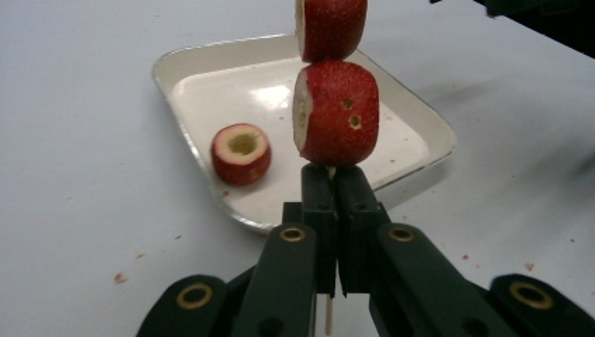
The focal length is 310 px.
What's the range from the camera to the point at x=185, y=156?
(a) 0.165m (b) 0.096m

(a) 0.165m

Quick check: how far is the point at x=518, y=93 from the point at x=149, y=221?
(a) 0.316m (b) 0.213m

(a) 0.316m

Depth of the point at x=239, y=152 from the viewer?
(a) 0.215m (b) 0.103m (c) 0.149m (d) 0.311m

(c) 0.149m

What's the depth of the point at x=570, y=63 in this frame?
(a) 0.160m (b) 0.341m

(b) 0.341m

